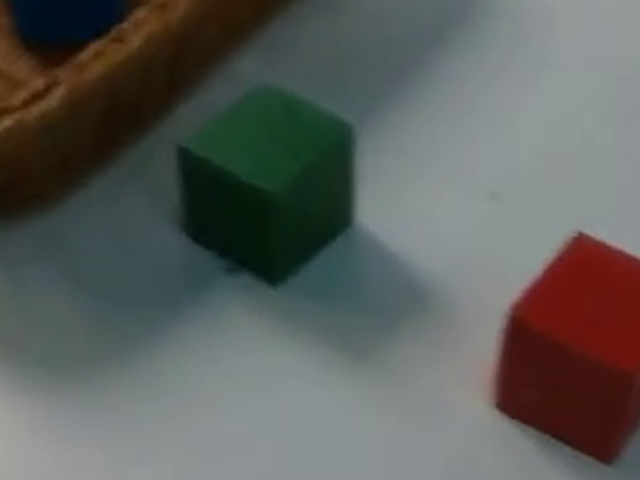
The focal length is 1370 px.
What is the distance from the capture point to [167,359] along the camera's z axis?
0.52 m

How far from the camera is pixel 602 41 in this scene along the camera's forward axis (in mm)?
656

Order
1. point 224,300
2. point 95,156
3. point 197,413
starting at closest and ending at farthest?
point 197,413
point 224,300
point 95,156

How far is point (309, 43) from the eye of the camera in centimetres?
66.0

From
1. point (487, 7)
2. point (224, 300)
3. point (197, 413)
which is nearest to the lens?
point (197, 413)

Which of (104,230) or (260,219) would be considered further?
(104,230)

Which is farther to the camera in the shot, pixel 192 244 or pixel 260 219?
pixel 192 244

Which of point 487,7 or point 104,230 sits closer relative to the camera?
point 104,230

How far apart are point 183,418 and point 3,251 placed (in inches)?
4.68

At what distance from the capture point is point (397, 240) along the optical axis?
1.847 ft

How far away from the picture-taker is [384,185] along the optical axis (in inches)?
23.14

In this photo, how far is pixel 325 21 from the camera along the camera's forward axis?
673 millimetres

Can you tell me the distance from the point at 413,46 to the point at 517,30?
0.05 m

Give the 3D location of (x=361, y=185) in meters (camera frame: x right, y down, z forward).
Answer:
(0.018, -0.023, 0.588)

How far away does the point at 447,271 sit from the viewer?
550 millimetres

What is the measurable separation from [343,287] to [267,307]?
0.03m

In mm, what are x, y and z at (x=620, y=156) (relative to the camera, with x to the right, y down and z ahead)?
(130, -36, 598)

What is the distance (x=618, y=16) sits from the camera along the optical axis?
2.199 ft

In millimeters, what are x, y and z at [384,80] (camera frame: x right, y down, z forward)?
(29, -73, 639)

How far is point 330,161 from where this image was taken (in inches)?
20.93

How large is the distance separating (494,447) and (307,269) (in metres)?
0.11

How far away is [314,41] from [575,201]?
15.8cm

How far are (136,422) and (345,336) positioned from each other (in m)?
0.09
